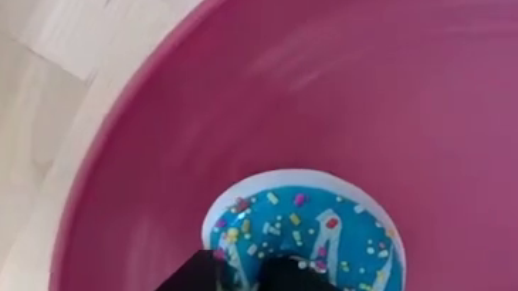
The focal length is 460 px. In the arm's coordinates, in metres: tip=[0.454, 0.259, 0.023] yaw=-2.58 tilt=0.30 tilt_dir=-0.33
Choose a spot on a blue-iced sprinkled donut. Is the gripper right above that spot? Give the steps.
Blue-iced sprinkled donut: at (304, 223)
Where the gripper would land: (239, 272)
Error right in the picture ≈ 0.014 m
Error up in the picture ≈ 0.013 m
Picture right, in the arm's axes = (cos(yaw), sin(yaw)) = (cos(-2.58), sin(-2.58)) = (-0.846, -0.533)
Picture up, in the arm's axes = (-sin(yaw), cos(yaw)) = (0.533, -0.846)
Move = error right · picture right + error up · picture up = 0.014 · (-0.846, -0.533) + 0.013 · (0.533, -0.846) = (-0.005, -0.018) m
Target = tip + move = (0.454, 0.259) + (-0.005, -0.018) = (0.449, 0.241) m
Distance to move = √((-0.005)² + (-0.018)²) = 0.019 m
Lined up (within 0.02 m)? 0.019 < 0.02, so yes
